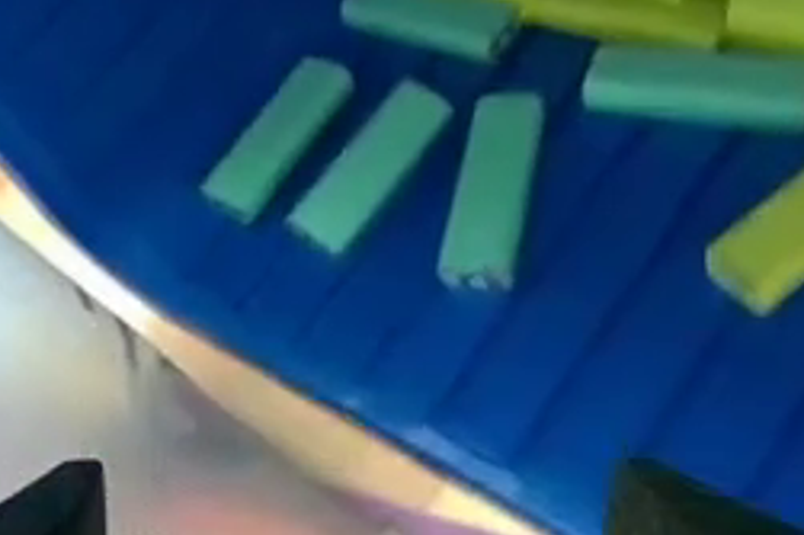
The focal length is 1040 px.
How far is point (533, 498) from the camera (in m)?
0.327
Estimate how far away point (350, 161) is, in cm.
40.0
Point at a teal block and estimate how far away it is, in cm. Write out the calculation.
Location: (366, 174)
Opposite edges: (312, 240), (432, 94)
Size in pixels = √((432 − 312)² + (240 − 94)²) = 189 px
True size ≈ 7.3 cm
Distance from the camera = focal length × true size / size in pixels = 1040 × 7.3 / 189 = 40.2 cm
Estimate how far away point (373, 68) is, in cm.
42.6
